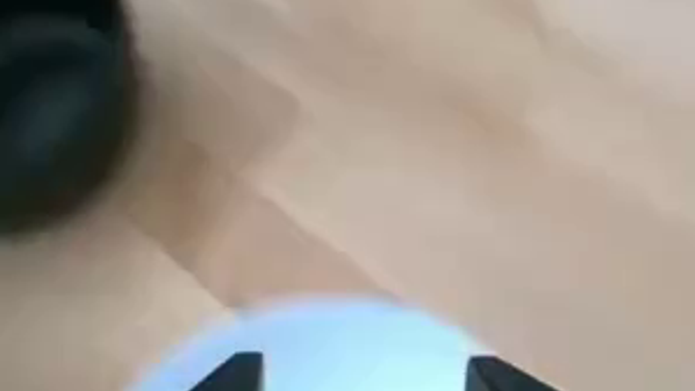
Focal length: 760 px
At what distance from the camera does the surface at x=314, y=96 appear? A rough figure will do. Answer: 36 cm
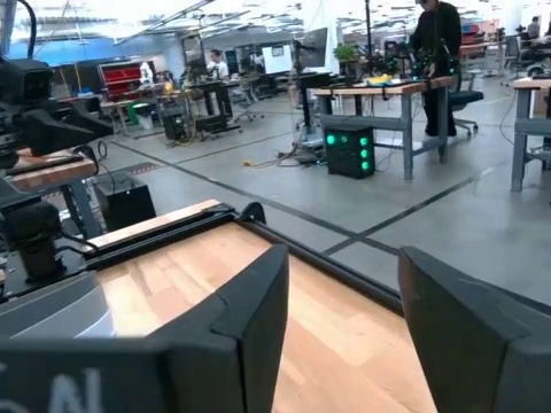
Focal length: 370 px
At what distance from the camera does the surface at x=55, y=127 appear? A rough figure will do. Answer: 50 cm
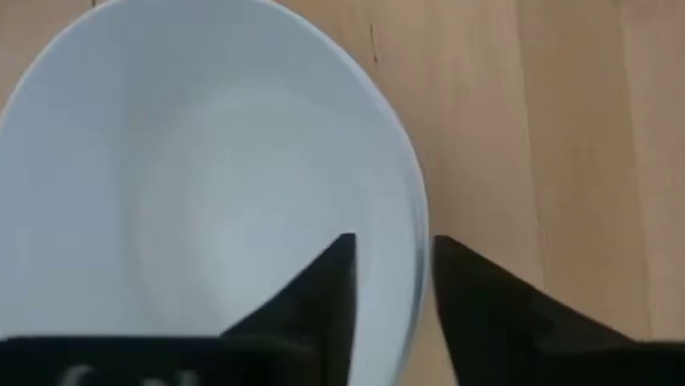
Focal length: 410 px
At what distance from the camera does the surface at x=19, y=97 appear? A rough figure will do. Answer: 14 cm
